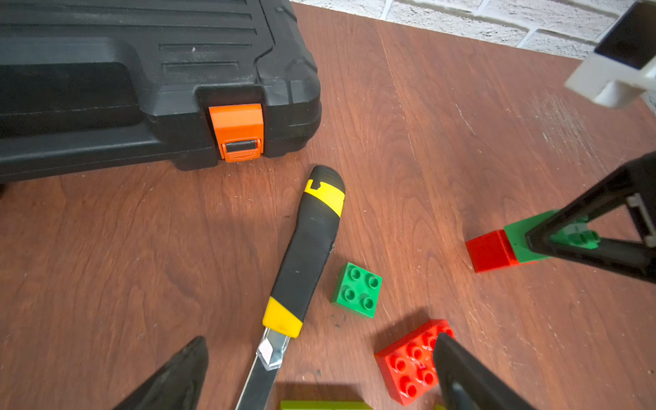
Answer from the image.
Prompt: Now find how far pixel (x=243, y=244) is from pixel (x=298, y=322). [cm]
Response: I'd say 7.5 cm.

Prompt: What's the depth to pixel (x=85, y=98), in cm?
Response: 16.0 cm, roughly.

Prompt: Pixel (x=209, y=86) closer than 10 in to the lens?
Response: Yes

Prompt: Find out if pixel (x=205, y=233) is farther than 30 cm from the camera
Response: No

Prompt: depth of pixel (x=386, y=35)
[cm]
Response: 35.5 cm from the camera.

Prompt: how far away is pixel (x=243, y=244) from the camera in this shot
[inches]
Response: That's 7.7 in.

